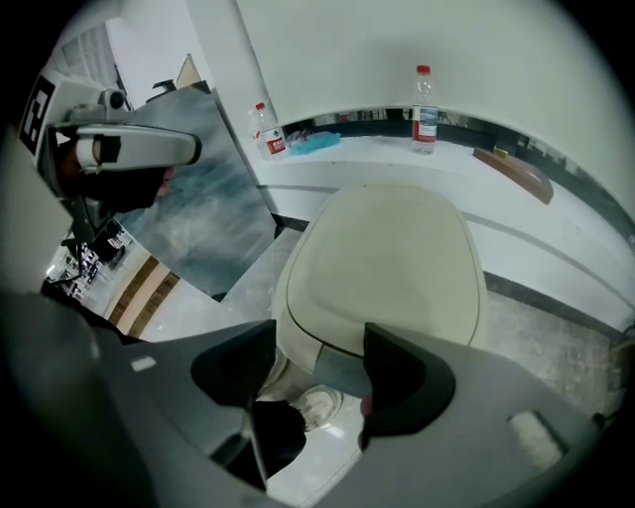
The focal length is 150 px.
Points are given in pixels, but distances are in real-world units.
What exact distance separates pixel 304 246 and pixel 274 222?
2.189ft

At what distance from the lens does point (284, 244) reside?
0.78 m

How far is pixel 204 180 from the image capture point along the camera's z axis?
1.439 ft

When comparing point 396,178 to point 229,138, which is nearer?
point 396,178

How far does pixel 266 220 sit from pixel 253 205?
4.40 inches

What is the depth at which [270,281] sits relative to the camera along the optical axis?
0.64 metres

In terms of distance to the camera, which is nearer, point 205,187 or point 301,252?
point 301,252

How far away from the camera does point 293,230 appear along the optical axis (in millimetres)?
839

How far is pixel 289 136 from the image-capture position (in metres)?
0.62

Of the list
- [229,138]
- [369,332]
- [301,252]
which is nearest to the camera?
[369,332]

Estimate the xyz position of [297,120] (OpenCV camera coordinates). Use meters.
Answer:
(-0.091, -0.559, 0.508)

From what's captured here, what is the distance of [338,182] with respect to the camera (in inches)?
17.14

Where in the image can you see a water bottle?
(424, 95)

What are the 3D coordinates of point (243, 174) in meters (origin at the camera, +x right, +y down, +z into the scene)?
(-0.321, -0.335, 0.557)

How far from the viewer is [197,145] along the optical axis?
36.8 centimetres

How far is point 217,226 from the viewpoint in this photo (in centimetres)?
54.3

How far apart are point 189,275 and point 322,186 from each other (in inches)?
24.60

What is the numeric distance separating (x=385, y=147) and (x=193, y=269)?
826mm
